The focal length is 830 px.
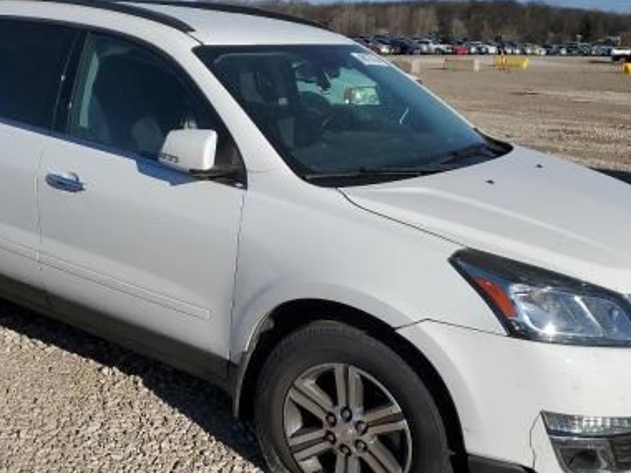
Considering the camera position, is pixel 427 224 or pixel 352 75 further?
pixel 352 75

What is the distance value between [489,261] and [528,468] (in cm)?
71

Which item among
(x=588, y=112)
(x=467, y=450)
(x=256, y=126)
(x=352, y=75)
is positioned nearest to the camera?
(x=467, y=450)

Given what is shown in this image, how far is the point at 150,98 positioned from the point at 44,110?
644mm

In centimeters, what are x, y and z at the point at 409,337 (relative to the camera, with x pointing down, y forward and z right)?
(35, 287, 32)

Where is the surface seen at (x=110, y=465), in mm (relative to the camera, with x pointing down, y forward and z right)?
(993, 3520, -889)

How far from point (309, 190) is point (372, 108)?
1006 millimetres

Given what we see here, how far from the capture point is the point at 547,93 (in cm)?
3045

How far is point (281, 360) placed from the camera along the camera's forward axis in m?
3.21

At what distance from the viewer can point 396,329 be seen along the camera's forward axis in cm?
289

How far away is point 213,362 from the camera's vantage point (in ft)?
11.4

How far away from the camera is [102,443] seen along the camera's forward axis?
146 inches

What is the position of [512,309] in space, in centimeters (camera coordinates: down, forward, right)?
(24, 275, 65)

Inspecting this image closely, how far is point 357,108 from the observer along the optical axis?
3.98 meters

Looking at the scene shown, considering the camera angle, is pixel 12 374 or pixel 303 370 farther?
pixel 12 374

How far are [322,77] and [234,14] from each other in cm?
70

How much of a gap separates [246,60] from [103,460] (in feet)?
6.18

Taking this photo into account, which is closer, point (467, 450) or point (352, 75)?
point (467, 450)

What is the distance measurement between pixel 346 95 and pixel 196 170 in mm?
1071

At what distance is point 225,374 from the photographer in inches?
136

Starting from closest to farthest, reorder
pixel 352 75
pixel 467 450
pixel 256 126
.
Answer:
pixel 467 450 < pixel 256 126 < pixel 352 75

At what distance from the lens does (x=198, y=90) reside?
352 cm

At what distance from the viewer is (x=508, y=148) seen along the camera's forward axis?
4.30m
